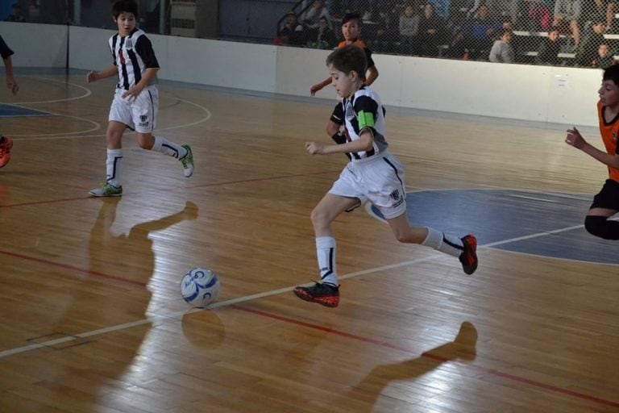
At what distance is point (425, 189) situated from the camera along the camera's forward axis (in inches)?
411

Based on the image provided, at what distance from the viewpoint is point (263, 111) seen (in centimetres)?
1834

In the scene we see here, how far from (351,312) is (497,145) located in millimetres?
10193

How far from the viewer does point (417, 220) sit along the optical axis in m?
8.59

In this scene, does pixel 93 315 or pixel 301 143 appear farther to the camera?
pixel 301 143

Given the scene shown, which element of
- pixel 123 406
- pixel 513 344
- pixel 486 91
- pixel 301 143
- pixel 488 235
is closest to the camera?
pixel 123 406

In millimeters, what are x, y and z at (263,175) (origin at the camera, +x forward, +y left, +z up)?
(10727, 508, 346)

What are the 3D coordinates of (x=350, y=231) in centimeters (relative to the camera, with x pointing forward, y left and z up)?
(811, -34, -21)

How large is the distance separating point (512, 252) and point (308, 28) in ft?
52.3

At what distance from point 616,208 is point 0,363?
4.07 meters

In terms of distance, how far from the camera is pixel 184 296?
17.7ft

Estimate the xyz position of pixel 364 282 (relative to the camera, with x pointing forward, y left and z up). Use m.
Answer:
(6.29, -0.36, -0.50)

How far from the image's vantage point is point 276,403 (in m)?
4.00

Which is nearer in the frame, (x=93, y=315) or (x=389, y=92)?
(x=93, y=315)

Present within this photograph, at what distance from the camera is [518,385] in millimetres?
4441

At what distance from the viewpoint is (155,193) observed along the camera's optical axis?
9125mm

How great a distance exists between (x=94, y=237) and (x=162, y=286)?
1448mm

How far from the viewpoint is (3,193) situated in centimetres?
862

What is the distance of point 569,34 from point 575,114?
1.99 m

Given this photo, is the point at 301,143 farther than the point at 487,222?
Yes

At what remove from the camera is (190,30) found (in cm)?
2450

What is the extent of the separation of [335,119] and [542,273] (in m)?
2.04

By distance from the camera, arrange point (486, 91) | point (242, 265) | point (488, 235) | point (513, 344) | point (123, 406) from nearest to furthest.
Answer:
point (123, 406) → point (513, 344) → point (242, 265) → point (488, 235) → point (486, 91)
